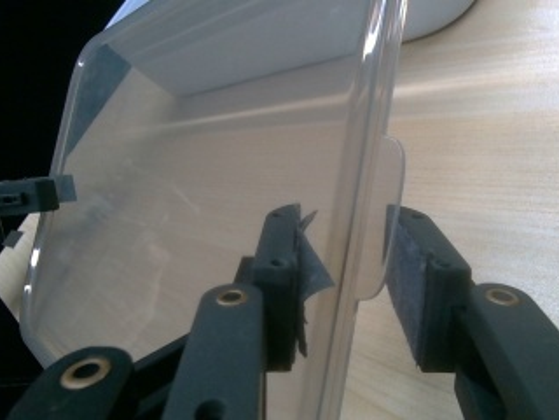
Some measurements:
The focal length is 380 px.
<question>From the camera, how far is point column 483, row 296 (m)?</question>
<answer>Roughly 0.067 metres</answer>
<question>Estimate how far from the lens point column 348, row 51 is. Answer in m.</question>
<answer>Roughly 0.223 metres</answer>
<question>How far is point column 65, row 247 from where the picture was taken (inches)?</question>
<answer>Roughly 14.3 inches</answer>
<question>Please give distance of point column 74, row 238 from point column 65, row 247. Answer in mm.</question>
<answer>Roughly 11 millimetres</answer>
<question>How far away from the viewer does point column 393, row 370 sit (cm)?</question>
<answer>Roughly 12.8 centimetres</answer>
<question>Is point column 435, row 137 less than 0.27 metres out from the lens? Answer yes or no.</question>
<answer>Yes</answer>
